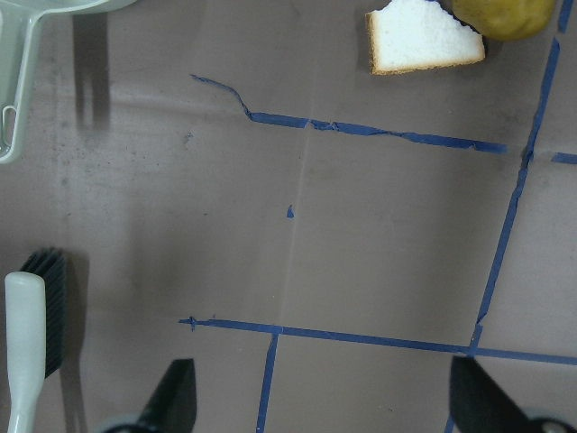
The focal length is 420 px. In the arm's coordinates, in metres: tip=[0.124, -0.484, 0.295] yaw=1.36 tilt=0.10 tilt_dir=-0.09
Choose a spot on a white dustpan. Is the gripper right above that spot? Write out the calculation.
White dustpan: at (22, 17)
Where the gripper would land: (298, 212)
Offset right in the image ≈ -0.229 m
Offset up in the image ≈ 0.188 m
Image right, in the arm's axes = (cos(yaw), sin(yaw)) = (cos(1.36), sin(1.36)) = (0.209, 0.978)
Image up, in the arm's axes = (-sin(yaw), cos(yaw)) = (-0.978, 0.209)
Move = offset right × image right + offset up × image up = -0.229 × (0.209, 0.978) + 0.188 × (-0.978, 0.209) = (-0.232, -0.185) m
Goal = tip + move = (0.124, -0.484) + (-0.232, -0.185) = (-0.108, -0.669) m
Distance to move = √((-0.232)² + (-0.185)²) = 0.297 m
Lined up (within 0.02 m)? 0.297 ≥ 0.02, so no
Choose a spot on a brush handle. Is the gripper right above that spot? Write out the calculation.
Brush handle: at (24, 288)
Where the gripper would land: (298, 212)
Offset right in the image ≈ -0.272 m
Offset up in the image ≈ -0.056 m
Image right, in the arm's axes = (cos(yaw), sin(yaw)) = (cos(1.36), sin(1.36)) = (0.209, 0.978)
Image up, in the arm's axes = (-sin(yaw), cos(yaw)) = (-0.978, 0.209)
Move = offset right × image right + offset up × image up = -0.272 × (0.209, 0.978) + (-0.056) × (-0.978, 0.209) = (-0.002, -0.278) m
Goal = tip + move = (0.124, -0.484) + (-0.002, -0.278) = (0.122, -0.762) m
Distance to move = √((-0.002)² + (-0.278)²) = 0.278 m
Lined up (within 0.02 m)? 0.278 ≥ 0.02, so no
